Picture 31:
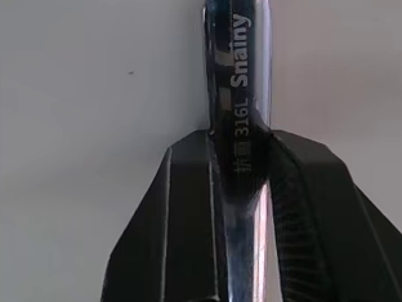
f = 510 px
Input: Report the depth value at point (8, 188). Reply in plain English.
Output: Point (8, 188) is at a depth of 102 mm.
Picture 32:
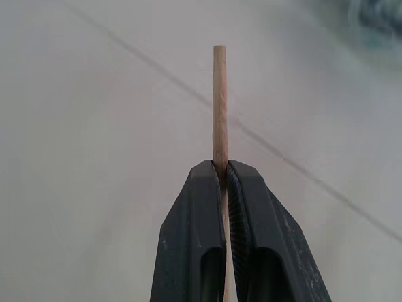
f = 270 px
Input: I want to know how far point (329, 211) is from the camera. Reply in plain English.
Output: The camera depth at point (329, 211) is 215 mm.
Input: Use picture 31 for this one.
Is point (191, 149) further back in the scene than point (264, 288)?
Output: No.
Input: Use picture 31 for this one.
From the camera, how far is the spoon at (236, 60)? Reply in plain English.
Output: The camera depth at the spoon at (236, 60) is 92 mm.
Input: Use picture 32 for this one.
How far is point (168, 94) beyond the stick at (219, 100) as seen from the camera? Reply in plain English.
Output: Relative to the camera, point (168, 94) is deeper than the stick at (219, 100) by 123 mm.
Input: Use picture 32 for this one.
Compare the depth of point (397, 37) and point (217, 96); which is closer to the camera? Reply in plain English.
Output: Measured from the camera, the closer of point (397, 37) and point (217, 96) is point (217, 96).
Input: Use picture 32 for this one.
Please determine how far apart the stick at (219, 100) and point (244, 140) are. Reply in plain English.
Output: Straight-line distance, the stick at (219, 100) to point (244, 140): 124 mm.
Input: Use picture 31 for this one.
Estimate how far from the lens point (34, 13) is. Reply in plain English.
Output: The distance from the camera to point (34, 13) is 91 mm.
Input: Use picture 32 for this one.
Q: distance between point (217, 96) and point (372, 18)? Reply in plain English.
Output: distance from point (217, 96) to point (372, 18) is roughly 226 mm
